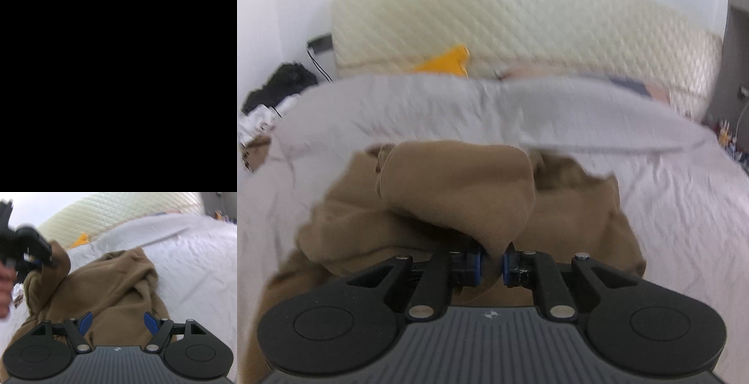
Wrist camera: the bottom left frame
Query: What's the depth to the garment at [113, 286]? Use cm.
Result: I'd estimate 34.3 centimetres.
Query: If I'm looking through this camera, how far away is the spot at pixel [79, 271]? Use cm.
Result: Roughly 35.9 centimetres from the viewpoint.
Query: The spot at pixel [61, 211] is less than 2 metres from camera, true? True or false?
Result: True
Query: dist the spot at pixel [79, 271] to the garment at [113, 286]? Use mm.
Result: approx 120 millimetres
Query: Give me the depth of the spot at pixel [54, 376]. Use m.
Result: About 0.034 metres.
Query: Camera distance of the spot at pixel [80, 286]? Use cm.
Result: The spot at pixel [80, 286] sits about 33.1 centimetres away.
